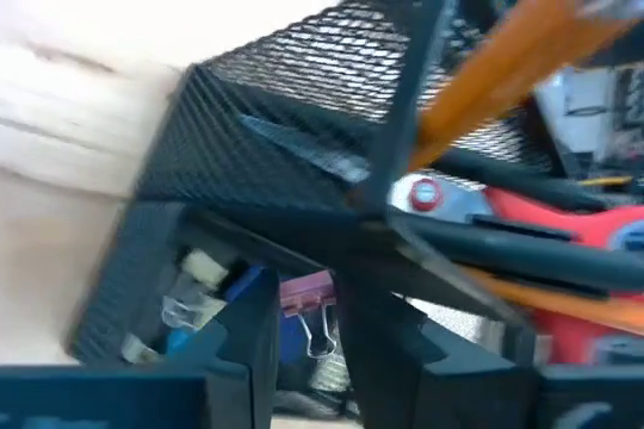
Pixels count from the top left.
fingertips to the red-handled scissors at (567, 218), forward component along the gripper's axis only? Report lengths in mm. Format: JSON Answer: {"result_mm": 8}
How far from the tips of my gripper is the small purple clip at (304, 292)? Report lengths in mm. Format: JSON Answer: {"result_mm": 5}
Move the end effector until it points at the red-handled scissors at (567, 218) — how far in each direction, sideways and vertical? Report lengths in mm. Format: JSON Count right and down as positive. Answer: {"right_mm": 75, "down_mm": -17}
